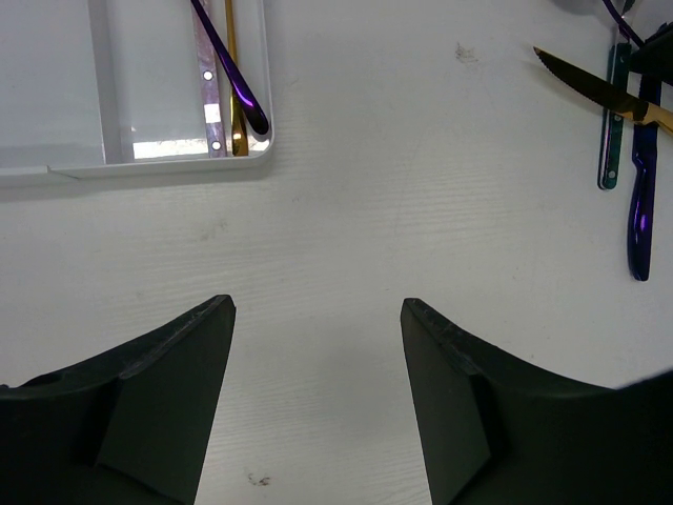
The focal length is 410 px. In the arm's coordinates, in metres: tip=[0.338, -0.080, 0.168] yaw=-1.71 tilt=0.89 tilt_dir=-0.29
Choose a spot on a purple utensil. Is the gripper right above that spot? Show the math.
Purple utensil: at (250, 107)
Where the gripper would land: (286, 281)
Error right in the picture ≈ -0.025 m
Error up in the picture ≈ 0.117 m
Picture right, in the arm's axes = (cos(yaw), sin(yaw)) = (cos(-1.71), sin(-1.71)) = (-0.139, -0.990)
Picture up, in the arm's axes = (-sin(yaw), cos(yaw)) = (0.990, -0.139)
Move = error right * picture right + error up * picture up = -0.025 * (-0.139, -0.990) + 0.117 * (0.990, -0.139) = (0.119, 0.008) m
New position = tip + move = (0.338, -0.080) + (0.119, 0.008) = (0.457, -0.072) m
Length of the move = sqrt(0.119^2 + 0.008^2) = 0.119 m
Lined up (within 0.02 m)? 0.119 >= 0.02, so no
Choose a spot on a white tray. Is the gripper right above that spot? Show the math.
White tray: at (101, 78)
Where the gripper would land: (286, 281)
Error right in the picture ≈ -0.123 m
Error up in the picture ≈ 0.134 m
Picture right, in the arm's axes = (cos(yaw), sin(yaw)) = (cos(-1.71), sin(-1.71)) = (-0.139, -0.990)
Picture up, in the arm's axes = (-sin(yaw), cos(yaw)) = (0.990, -0.139)
Move = error right * picture right + error up * picture up = -0.123 * (-0.139, -0.990) + 0.134 * (0.990, -0.139) = (0.150, 0.103) m
New position = tip + move = (0.338, -0.080) + (0.150, 0.103) = (0.488, 0.023) m
Length of the move = sqrt(0.150^2 + 0.103^2) = 0.182 m
Lined up (within 0.02 m)? 0.182 >= 0.02, so no
